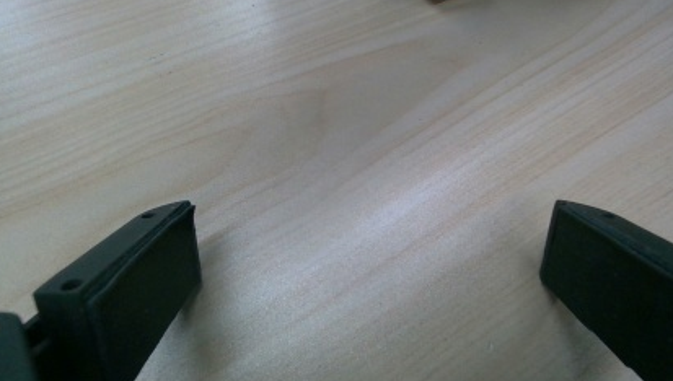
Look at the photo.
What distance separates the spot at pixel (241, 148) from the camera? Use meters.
approximately 0.117 meters
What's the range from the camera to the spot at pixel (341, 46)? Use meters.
approximately 0.138 meters
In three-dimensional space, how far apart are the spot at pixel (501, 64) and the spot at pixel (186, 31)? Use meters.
approximately 0.124 meters
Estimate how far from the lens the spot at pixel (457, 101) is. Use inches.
approximately 4.9 inches
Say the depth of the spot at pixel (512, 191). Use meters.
approximately 0.110 meters
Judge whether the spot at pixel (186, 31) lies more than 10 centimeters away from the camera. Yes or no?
yes
